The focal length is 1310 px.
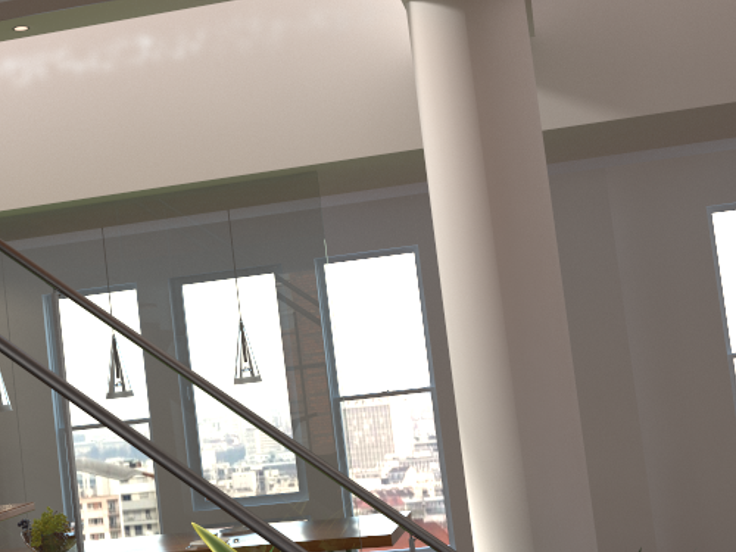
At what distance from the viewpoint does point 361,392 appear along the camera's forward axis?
9.24 metres

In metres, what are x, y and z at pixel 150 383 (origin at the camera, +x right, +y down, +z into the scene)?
(-0.77, 0.38, 4.59)

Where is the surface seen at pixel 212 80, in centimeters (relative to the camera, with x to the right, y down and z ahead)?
(-53, -67, 445)

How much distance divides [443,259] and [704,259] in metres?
5.63

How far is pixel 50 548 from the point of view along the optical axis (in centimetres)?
462

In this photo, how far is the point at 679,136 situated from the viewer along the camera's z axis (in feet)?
15.8

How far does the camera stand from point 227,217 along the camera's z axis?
15.0ft

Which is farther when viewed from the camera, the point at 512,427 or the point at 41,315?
the point at 41,315

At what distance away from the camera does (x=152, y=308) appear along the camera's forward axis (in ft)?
15.1

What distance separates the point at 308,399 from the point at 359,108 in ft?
3.32

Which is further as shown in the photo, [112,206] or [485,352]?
[112,206]

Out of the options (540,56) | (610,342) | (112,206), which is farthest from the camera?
(610,342)

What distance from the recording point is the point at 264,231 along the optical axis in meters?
4.55

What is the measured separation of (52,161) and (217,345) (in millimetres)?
869

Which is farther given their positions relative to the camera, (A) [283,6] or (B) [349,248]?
(B) [349,248]

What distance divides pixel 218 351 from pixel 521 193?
4.92ft

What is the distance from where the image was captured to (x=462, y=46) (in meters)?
3.50

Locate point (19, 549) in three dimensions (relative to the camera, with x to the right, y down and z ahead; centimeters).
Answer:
(-125, 99, 464)

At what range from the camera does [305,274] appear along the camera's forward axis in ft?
14.8

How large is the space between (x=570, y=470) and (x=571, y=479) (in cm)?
2

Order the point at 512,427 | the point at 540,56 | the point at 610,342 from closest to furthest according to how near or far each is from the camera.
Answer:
the point at 512,427, the point at 540,56, the point at 610,342

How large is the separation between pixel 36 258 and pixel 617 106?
210 centimetres

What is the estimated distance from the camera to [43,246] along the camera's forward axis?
15.3 ft
